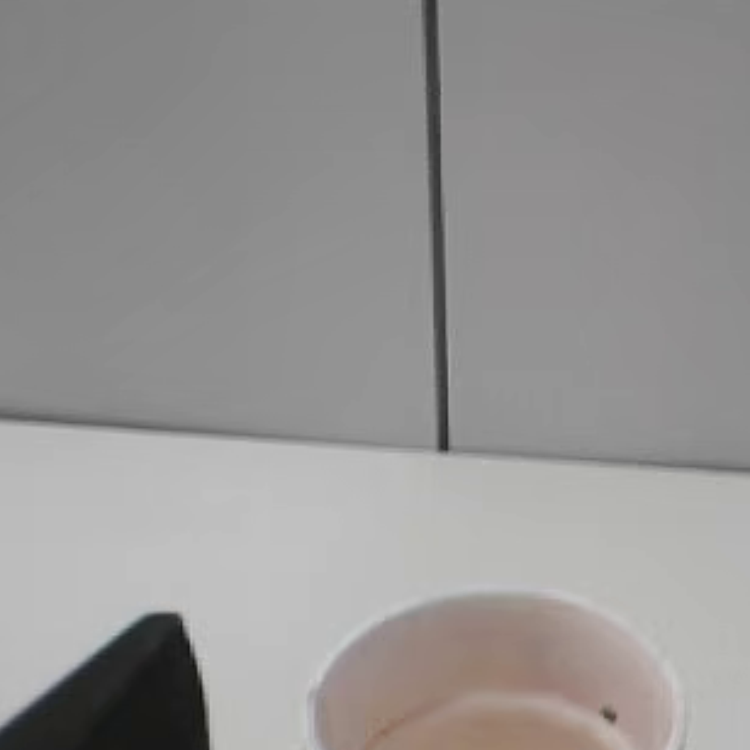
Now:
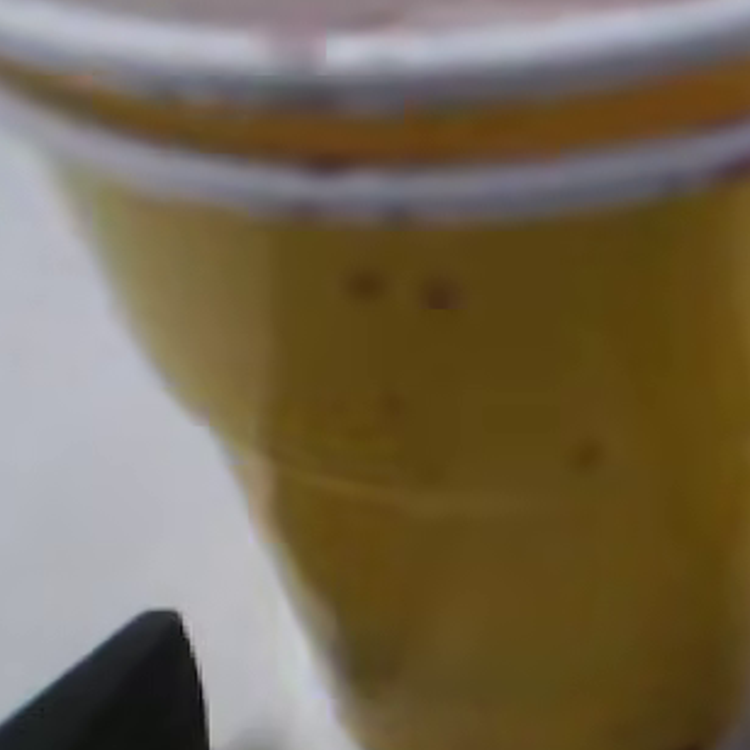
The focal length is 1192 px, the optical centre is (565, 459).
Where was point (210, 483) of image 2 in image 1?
out of view
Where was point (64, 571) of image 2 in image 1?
out of view
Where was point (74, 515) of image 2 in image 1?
out of view
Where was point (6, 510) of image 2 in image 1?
out of view
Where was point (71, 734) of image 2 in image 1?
on the gripper
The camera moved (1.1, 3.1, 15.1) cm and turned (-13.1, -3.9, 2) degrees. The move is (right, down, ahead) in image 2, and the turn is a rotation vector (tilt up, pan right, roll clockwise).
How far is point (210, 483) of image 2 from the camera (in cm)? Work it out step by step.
In image 1: out of view, so can't triangulate
Estimated depth ~ 15.3 cm
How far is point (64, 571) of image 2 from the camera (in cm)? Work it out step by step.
In image 1: out of view, so can't triangulate
Estimated depth ~ 14.4 cm
